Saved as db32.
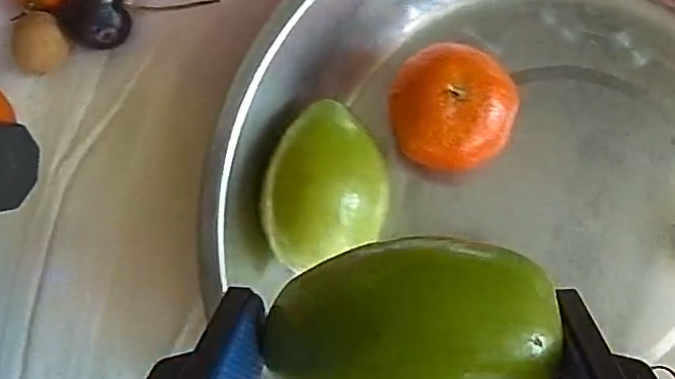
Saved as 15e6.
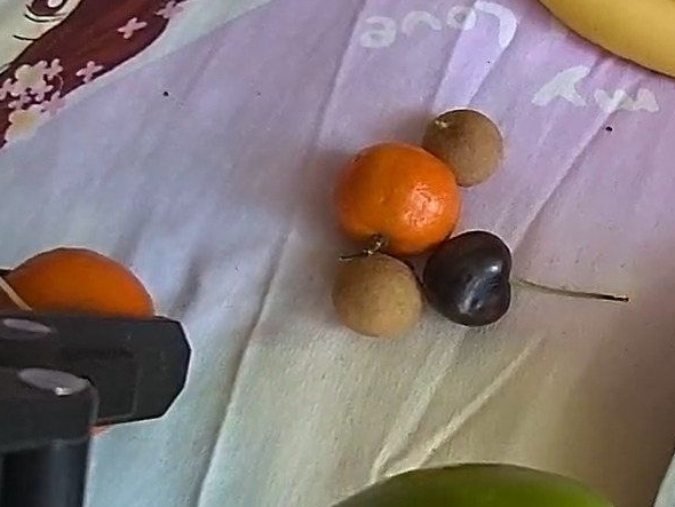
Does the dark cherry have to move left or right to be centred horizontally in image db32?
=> Right.
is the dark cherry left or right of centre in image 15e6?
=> Right.
